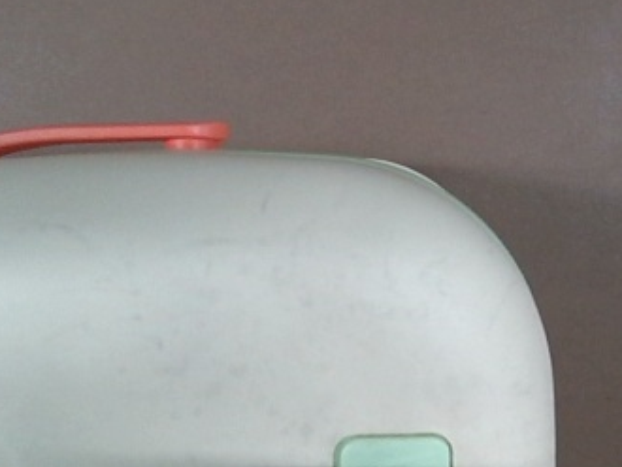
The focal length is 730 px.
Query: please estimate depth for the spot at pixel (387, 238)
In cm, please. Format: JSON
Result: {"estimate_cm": 16.3}
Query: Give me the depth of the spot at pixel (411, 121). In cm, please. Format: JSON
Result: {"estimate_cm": 32.5}
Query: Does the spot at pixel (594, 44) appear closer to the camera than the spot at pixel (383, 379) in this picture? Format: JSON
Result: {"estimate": false}
